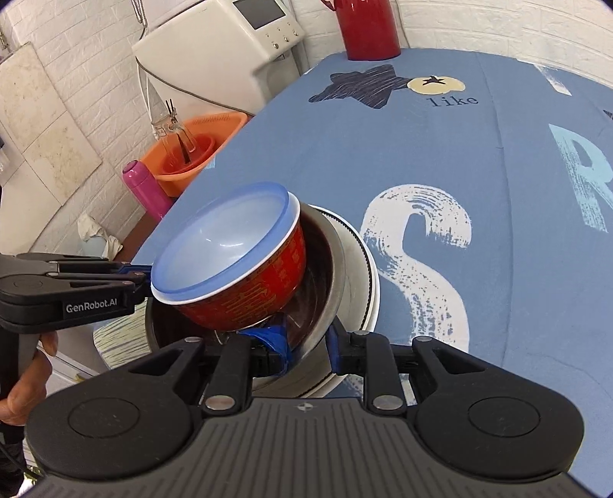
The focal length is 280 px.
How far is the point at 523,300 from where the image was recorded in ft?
0.567

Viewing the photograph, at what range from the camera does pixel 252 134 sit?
452 millimetres

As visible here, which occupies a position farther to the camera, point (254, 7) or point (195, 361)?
point (254, 7)

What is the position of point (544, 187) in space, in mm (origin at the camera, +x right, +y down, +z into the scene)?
(256, -67, 224)

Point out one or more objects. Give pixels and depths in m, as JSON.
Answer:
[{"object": "bowl", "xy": [245, 268], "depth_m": 0.120}]

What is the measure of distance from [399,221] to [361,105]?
258 mm

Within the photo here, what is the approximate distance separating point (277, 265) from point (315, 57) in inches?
32.86

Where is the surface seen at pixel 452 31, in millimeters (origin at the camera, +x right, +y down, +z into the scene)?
(367, -548, 490)

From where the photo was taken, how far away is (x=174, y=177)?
1.998ft

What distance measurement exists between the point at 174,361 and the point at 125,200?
97.2 cm

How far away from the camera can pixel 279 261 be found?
0.424ft

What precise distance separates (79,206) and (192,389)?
0.930 m

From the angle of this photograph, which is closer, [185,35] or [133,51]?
[185,35]

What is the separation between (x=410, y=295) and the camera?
0.209 metres

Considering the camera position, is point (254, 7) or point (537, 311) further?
point (254, 7)

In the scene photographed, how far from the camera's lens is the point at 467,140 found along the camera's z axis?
0.975 ft

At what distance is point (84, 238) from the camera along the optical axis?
62.6 cm

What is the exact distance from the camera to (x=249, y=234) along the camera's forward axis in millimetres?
168
